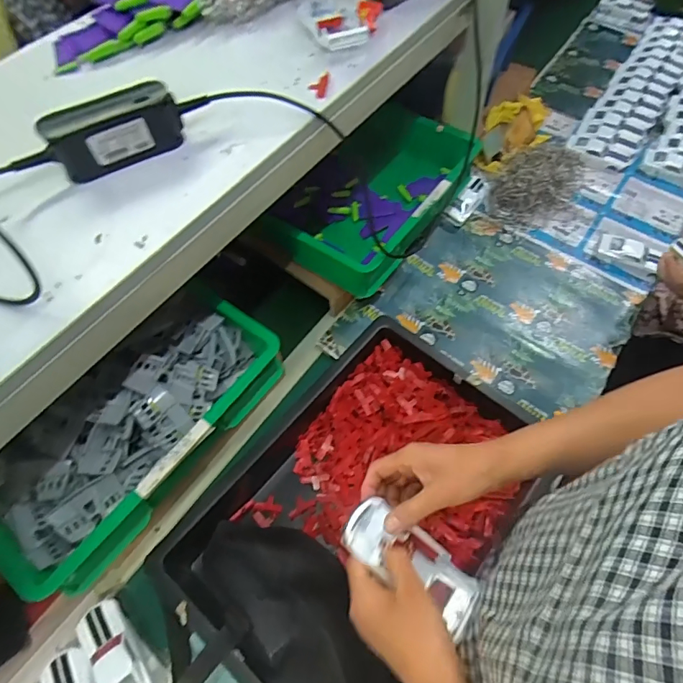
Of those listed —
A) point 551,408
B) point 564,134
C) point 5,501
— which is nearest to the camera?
point 5,501

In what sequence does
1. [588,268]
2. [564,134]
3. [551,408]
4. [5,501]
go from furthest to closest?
[564,134]
[588,268]
[551,408]
[5,501]

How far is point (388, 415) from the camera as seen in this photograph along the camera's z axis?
653 mm

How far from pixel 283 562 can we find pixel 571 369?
20.91 inches

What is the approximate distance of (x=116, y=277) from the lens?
0.392 meters

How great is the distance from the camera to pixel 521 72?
1041 mm

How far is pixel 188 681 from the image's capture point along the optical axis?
49.8 centimetres

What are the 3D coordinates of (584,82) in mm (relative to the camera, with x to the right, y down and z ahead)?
(589, -627, 1093)

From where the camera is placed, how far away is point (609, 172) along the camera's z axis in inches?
37.79

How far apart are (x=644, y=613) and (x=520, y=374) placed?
59.4 centimetres

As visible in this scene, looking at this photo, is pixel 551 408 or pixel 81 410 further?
pixel 551 408

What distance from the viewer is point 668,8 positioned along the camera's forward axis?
1165 mm

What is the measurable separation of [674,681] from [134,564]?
627mm

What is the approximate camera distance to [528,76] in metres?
1.078

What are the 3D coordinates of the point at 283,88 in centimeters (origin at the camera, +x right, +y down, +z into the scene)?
(-6.6, -29.1, 52.1)

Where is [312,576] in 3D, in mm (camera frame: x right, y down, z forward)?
(-32, 259, 506)

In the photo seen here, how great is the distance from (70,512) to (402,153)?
790 mm

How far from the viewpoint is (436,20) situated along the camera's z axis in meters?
0.575

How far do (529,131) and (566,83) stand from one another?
214 millimetres

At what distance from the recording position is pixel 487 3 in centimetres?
82.5

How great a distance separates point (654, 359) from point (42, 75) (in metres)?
1.101

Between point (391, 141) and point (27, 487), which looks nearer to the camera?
point (27, 487)

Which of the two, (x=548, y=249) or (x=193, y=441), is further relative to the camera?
(x=548, y=249)
